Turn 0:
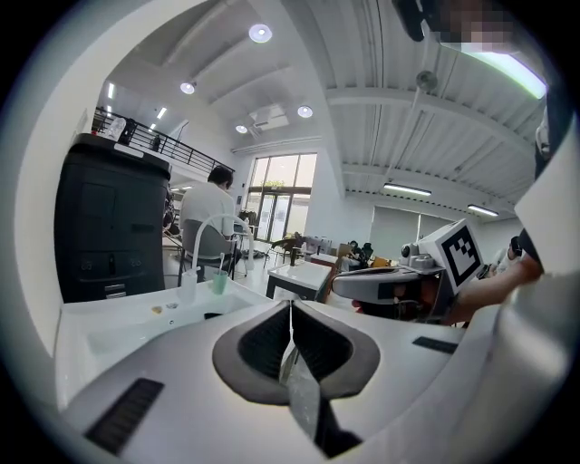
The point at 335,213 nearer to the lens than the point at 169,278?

No

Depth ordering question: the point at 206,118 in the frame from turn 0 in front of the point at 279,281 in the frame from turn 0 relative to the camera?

No

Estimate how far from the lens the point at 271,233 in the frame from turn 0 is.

Around 5.96 m

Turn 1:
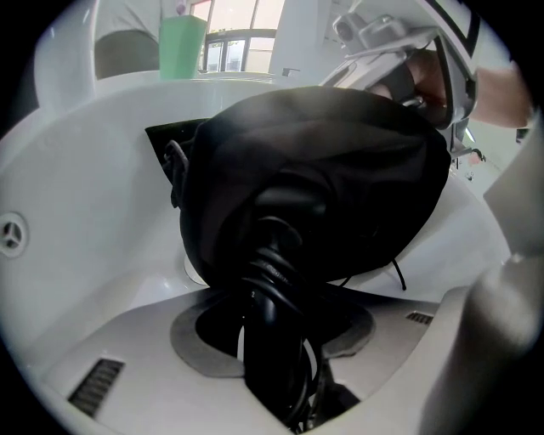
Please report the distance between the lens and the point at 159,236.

Around 0.11 m

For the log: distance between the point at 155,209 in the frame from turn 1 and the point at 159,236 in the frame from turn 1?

Around 0.03 m

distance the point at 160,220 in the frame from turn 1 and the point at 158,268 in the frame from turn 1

Around 0.06 m

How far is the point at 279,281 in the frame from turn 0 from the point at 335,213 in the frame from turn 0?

Around 4.19 m

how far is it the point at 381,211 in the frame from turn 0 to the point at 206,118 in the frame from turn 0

Around 7.90 m

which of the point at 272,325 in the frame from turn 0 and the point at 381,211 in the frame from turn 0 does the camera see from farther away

The point at 381,211 in the frame from turn 0

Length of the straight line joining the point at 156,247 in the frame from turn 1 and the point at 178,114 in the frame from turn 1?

Around 0.16 m

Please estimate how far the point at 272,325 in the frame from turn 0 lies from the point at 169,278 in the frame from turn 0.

Around 1.89 m

